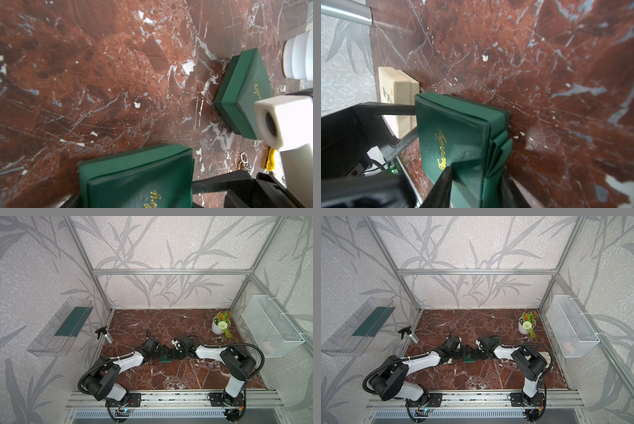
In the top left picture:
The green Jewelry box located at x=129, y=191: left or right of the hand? left
